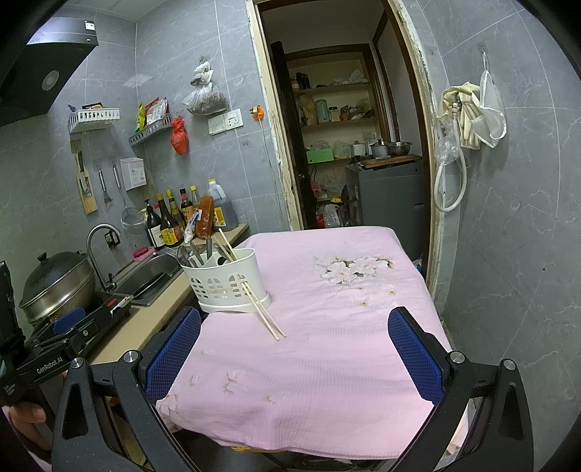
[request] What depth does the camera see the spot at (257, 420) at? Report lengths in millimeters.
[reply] 209 millimeters
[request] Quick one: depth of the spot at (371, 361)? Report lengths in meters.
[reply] 0.291 meters
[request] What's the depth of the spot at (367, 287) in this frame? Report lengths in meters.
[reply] 0.463 meters
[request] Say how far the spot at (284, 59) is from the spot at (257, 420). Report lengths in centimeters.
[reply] 211.8 centimeters
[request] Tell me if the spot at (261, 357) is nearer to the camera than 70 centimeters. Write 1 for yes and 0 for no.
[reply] 1
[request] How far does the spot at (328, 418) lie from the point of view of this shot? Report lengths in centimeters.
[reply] 21.3 centimeters
